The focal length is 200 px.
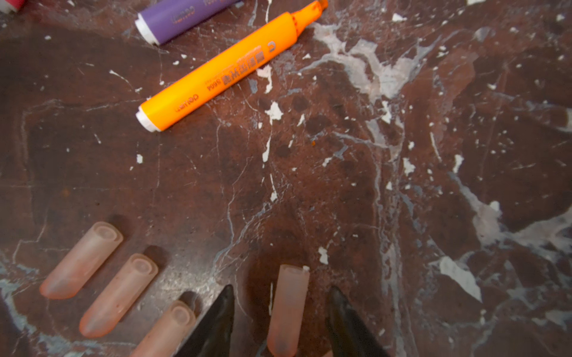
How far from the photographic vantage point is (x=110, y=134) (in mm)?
120

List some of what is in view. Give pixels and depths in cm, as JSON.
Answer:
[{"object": "orange pen", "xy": [222, 67], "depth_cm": 10.9}, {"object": "translucent pen cap", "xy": [287, 308], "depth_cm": 10.8}, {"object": "purple pen", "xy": [179, 18], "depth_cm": 11.6}]

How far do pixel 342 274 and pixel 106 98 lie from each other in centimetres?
17.0

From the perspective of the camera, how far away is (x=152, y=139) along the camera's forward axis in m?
0.12

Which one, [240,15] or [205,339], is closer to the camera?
[205,339]

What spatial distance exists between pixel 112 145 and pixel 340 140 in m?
0.13

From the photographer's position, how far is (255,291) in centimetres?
10.9

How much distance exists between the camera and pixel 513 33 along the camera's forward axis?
12.2cm

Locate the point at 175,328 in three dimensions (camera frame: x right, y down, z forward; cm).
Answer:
(-5.1, 6.8, 9.8)

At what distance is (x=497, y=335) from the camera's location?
10.5 cm

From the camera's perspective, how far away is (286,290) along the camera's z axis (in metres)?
0.11

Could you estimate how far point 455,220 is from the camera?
111 mm

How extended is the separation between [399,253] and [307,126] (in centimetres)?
8.4

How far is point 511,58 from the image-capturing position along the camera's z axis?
0.12 metres

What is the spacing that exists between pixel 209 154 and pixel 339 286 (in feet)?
0.33

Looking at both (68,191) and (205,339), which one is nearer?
(205,339)

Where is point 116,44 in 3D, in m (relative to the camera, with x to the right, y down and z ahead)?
(-0.102, -0.080, 0.126)
